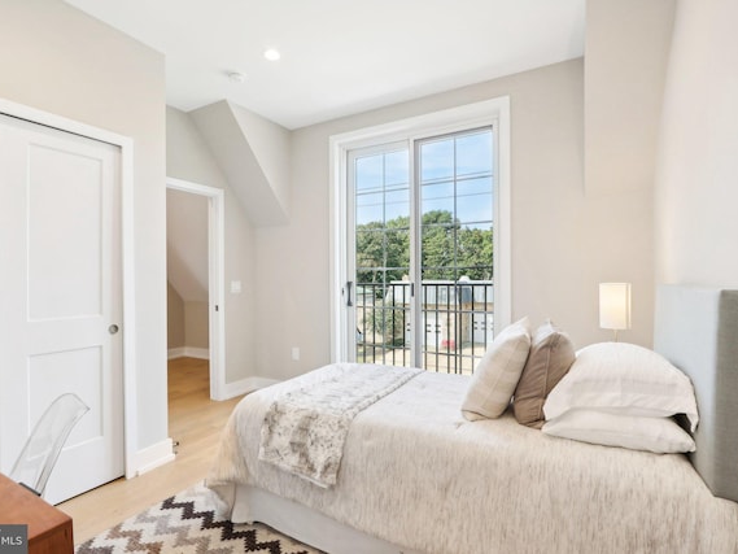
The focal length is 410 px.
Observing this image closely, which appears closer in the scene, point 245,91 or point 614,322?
point 614,322

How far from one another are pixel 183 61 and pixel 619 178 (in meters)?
3.12

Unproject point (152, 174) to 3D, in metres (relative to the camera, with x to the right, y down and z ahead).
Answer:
(-1.44, -0.68, 2.67)

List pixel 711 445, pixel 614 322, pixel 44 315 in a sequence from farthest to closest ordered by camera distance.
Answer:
pixel 614 322
pixel 44 315
pixel 711 445

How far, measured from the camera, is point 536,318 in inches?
124

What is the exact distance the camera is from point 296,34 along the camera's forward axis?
258 centimetres

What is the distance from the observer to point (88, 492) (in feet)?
7.53

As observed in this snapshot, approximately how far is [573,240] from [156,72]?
10.3 feet

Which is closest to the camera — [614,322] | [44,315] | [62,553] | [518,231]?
[62,553]

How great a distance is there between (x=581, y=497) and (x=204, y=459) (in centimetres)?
237

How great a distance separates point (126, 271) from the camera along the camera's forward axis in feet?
8.16

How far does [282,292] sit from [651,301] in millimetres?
3178

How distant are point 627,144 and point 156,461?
3.67 metres

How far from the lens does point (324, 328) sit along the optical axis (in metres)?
4.08

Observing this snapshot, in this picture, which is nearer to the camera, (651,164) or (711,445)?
(711,445)

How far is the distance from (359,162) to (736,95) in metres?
3.13

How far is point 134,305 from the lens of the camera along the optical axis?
254cm

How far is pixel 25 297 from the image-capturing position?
2054 millimetres

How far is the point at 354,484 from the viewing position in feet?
5.32

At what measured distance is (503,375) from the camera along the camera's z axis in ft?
5.47

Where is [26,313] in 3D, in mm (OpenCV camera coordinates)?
(-1783, 189, 2064)

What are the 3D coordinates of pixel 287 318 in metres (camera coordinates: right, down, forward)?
(-0.86, 0.44, 4.28)

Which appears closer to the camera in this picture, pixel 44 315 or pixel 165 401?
pixel 44 315
